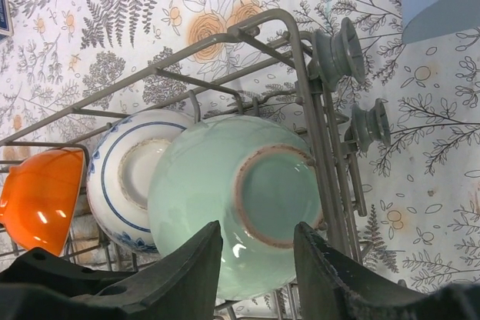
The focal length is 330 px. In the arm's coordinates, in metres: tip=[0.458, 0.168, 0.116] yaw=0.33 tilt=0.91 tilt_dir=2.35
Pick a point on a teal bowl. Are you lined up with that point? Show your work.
Teal bowl: at (234, 178)
Going straight down, the gripper lands at: (274, 222)
Error right in the picture ≈ -0.017 m
Error up in the picture ≈ 0.022 m
Picture right, in the arm's axes = (cos(yaw), sin(yaw)) = (cos(0.33), sin(0.33)) = (0.946, 0.324)
Picture up, in the arm's axes = (-sin(yaw), cos(yaw)) = (-0.324, 0.946)
Move = error right × picture right + error up × picture up = -0.017 × (0.946, 0.324) + 0.022 × (-0.324, 0.946) = (-0.023, 0.015) m
Target = tip + move = (0.458, 0.168) + (-0.023, 0.015) = (0.435, 0.183) m
Length of the move = √((-0.023)² + 0.015²) = 0.027 m
Lined up (within 0.02 m)? 0.027 ≥ 0.02, so no
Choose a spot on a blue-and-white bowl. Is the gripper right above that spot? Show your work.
Blue-and-white bowl: at (131, 146)
Going straight down, the gripper lands at: (274, 222)
Error right in the picture ≈ -0.103 m
Error up in the picture ≈ 0.039 m
Picture right, in the arm's axes = (cos(yaw), sin(yaw)) = (cos(0.33), sin(0.33)) = (0.946, 0.324)
Picture up, in the arm's axes = (-sin(yaw), cos(yaw)) = (-0.324, 0.946)
Move = error right × picture right + error up × picture up = -0.103 × (0.946, 0.324) + 0.039 × (-0.324, 0.946) = (-0.110, 0.004) m
Target = tip + move = (0.458, 0.168) + (-0.110, 0.004) = (0.348, 0.172) m
Length of the move = √((-0.110)² + 0.004²) = 0.110 m
Lined up (within 0.02 m)? 0.110 ≥ 0.02, so no
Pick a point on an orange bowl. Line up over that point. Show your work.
Orange bowl: at (38, 196)
Going straight down, the gripper lands at: (274, 222)
Error right in the picture ≈ -0.242 m
Error up in the picture ≈ -0.001 m
Picture right, in the arm's axes = (cos(yaw), sin(yaw)) = (cos(0.33), sin(0.33)) = (0.946, 0.324)
Picture up, in the arm's axes = (-sin(yaw), cos(yaw)) = (-0.324, 0.946)
Move = error right × picture right + error up × picture up = -0.242 × (0.946, 0.324) + (-0.001) × (-0.324, 0.946) = (-0.229, -0.079) m
Target = tip + move = (0.458, 0.168) + (-0.229, -0.079) = (0.229, 0.089) m
Length of the move = √((-0.229)² + (-0.079)²) = 0.242 m
Lined up before moving (within 0.02 m)? 0.242 ≥ 0.02, so no
